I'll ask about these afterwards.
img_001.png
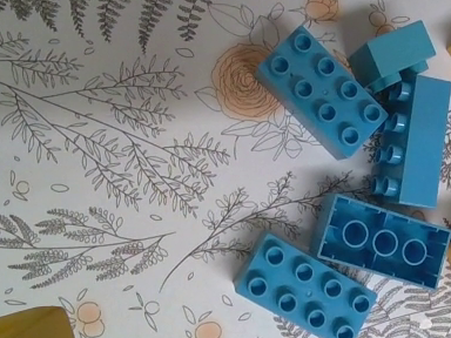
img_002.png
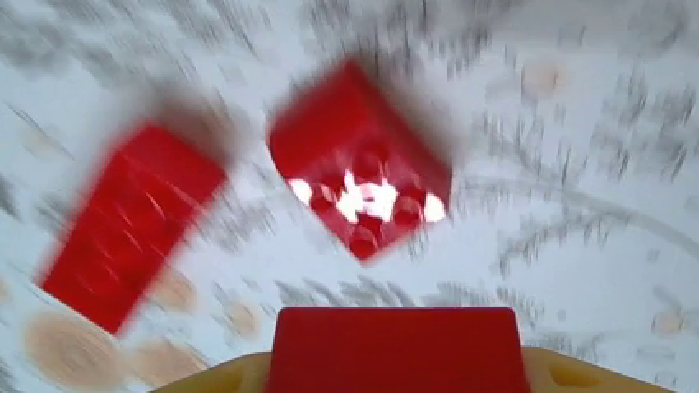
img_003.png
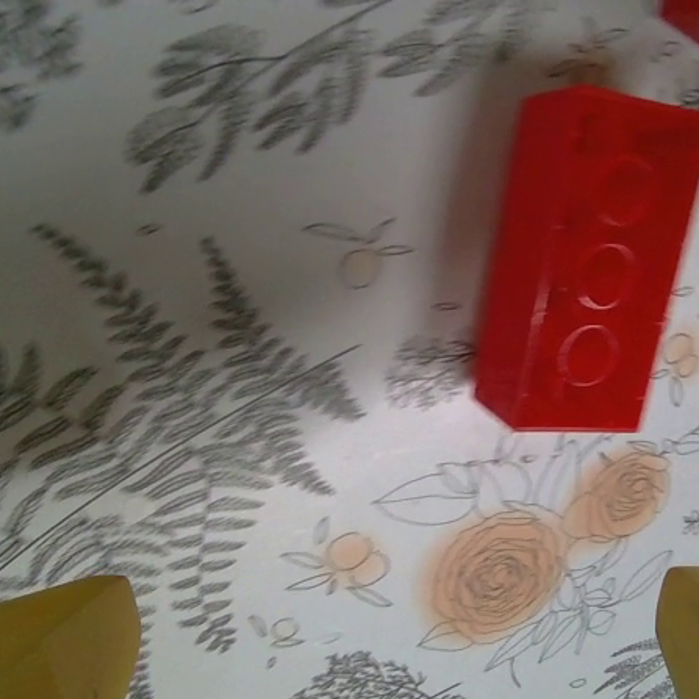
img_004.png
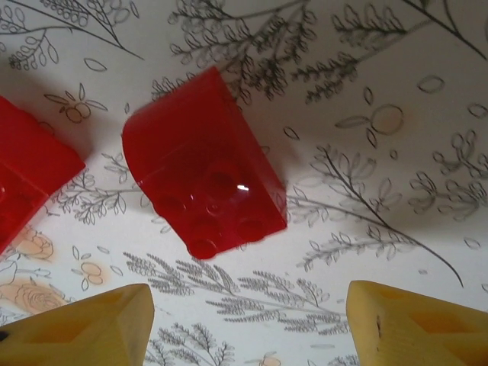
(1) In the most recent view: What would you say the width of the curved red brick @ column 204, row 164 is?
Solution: 3.5 cm
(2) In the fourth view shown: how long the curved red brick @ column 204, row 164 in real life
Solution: 4.9 cm
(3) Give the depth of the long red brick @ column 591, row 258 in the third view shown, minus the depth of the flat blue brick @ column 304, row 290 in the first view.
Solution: -10.2 cm
